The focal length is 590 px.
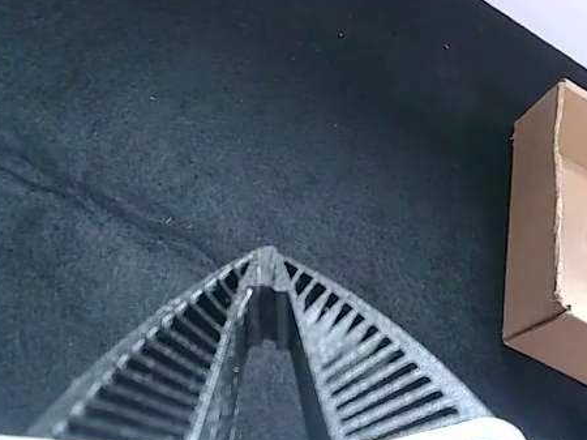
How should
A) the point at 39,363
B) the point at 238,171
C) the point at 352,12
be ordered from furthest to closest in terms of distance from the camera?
the point at 352,12 → the point at 238,171 → the point at 39,363

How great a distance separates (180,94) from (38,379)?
0.13 meters

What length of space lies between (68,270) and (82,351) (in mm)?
27

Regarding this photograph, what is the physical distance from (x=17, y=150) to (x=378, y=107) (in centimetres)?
17.5

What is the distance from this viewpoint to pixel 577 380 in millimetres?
274

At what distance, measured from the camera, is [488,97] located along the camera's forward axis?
1.176 ft

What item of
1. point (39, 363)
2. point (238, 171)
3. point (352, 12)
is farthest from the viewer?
point (352, 12)

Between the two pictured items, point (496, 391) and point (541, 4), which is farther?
point (541, 4)

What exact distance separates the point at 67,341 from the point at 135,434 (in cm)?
10.7

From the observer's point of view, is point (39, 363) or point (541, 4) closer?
point (39, 363)

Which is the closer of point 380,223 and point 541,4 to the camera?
point 380,223

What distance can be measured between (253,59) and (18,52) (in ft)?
0.34

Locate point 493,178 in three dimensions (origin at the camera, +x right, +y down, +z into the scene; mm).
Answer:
(111, -23, 324)

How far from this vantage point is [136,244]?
0.21 meters

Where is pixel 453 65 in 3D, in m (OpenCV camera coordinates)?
(0.099, -0.095, 0.358)

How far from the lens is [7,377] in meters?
0.17

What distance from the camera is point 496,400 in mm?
247

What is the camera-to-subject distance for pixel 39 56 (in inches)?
9.13

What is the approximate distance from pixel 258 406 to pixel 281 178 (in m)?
0.10

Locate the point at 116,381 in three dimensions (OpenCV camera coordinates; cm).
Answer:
(-2.7, 2.4, 9.3)

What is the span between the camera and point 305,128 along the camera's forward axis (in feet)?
0.90

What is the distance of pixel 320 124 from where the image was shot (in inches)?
11.07

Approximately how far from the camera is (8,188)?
0.656 feet
